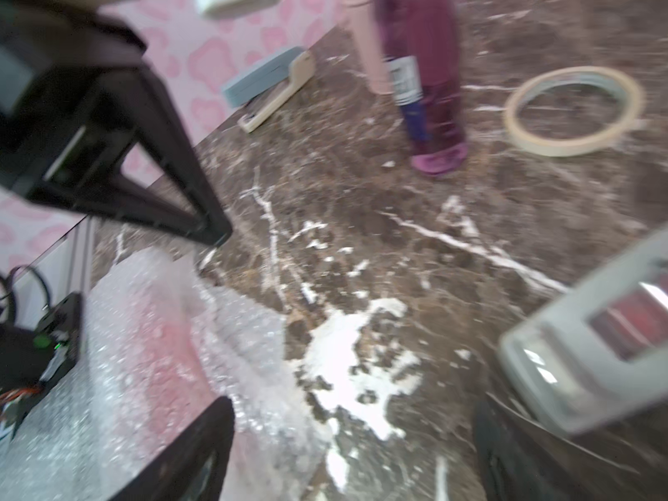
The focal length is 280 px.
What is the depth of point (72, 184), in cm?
12.0
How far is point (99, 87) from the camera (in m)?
0.100
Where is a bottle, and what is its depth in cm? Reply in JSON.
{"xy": [418, 34], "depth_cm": 17.2}
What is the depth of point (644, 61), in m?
0.237
